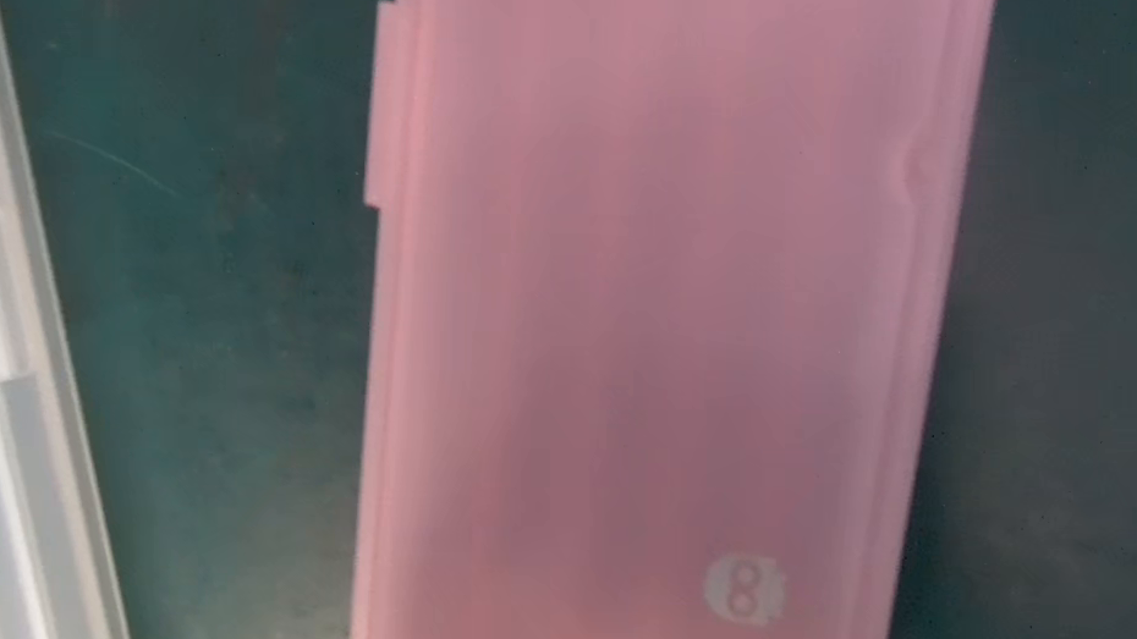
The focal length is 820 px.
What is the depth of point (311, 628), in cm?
14.0
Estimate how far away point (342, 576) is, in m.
0.138
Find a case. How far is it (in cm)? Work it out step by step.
Pixel: (681, 28)
Endpoints: (378, 267), (934, 345)
Apparent size = √((934 − 378)² + (345 − 267)²) = 561 px
Actual size ≈ 8.5 cm
Depth = focal length × actual size ÷ apparent size = 820 × 8.5 ÷ 561 = 12.4 cm
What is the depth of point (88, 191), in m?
0.135
